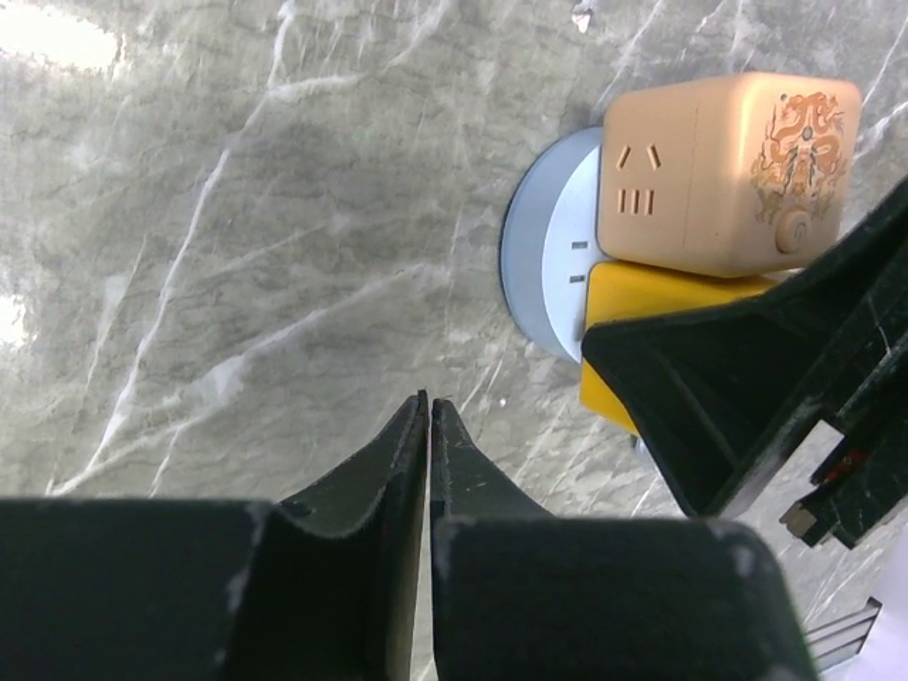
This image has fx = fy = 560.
If the peach adapter near column 731, row 170 were shoved to the left across the picture, would it head toward the middle or the edge?
Options: the edge | the middle
the middle
Would you agree or disagree with calling it a mistake to say the yellow cube near column 660, row 298 is right of the gripper from the camera's view?
Options: disagree | agree
disagree
